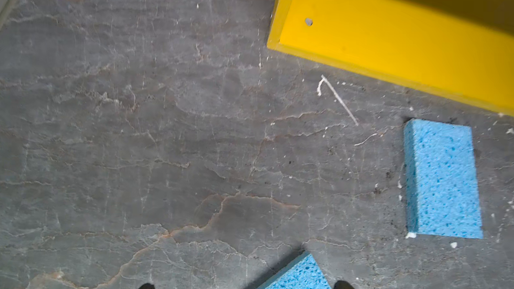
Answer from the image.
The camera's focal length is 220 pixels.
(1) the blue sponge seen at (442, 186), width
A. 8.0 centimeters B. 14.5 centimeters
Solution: A.
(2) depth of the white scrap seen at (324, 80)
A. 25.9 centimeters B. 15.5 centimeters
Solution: A.
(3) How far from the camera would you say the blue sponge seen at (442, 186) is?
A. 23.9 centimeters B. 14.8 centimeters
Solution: A.
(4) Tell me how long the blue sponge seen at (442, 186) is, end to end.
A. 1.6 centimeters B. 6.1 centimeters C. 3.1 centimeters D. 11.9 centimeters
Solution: D.
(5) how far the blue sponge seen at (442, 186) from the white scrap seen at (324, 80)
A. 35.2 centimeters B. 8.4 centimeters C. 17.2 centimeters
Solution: C.
